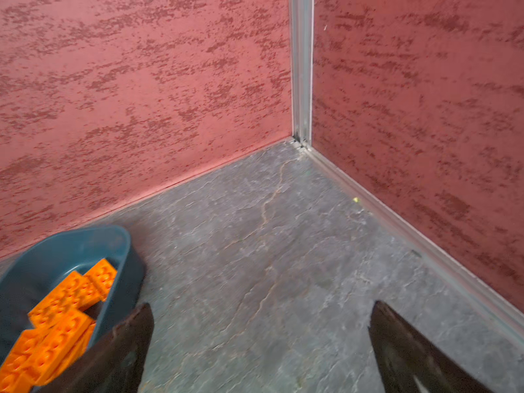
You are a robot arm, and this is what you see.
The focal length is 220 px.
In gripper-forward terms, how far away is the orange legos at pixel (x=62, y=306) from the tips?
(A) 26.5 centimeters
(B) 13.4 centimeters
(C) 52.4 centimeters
B
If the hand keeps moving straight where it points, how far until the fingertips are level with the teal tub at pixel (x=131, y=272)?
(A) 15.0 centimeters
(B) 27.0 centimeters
A
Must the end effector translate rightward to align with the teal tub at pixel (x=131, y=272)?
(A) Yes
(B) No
B
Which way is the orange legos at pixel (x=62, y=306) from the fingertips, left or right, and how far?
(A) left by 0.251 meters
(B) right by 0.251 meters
A
